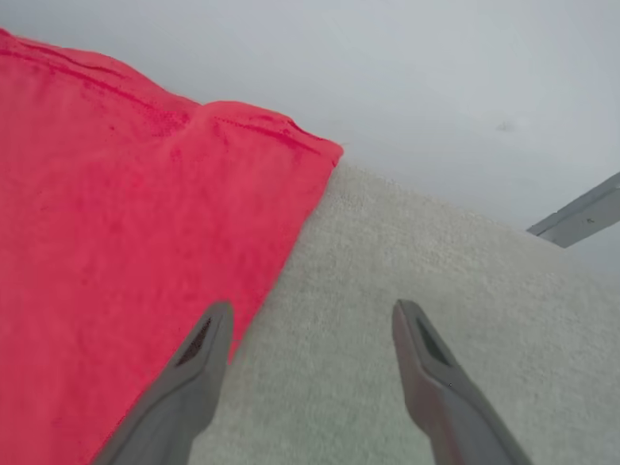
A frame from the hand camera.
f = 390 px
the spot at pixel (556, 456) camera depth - 20.6 centimetres
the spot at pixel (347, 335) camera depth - 21.0 centimetres
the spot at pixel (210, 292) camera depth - 21.4 centimetres
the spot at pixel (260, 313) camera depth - 20.7 centimetres
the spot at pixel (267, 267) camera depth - 22.5 centimetres
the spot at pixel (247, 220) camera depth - 24.1 centimetres
